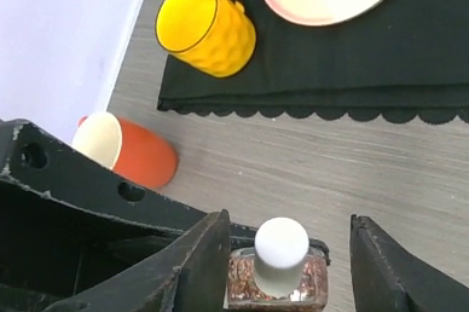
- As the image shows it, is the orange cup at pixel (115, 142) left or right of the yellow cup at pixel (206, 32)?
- Left.
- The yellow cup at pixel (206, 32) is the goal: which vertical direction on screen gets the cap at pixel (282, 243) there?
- Up.
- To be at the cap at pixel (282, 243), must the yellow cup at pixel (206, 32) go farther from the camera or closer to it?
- Closer.
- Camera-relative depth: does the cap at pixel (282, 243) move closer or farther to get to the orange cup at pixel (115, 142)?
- Farther.
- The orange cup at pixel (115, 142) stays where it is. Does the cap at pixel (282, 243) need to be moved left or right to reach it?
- Left.
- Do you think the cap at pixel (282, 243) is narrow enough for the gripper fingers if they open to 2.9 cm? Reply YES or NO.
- YES.
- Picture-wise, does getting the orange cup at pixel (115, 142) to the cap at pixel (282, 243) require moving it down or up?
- Down.
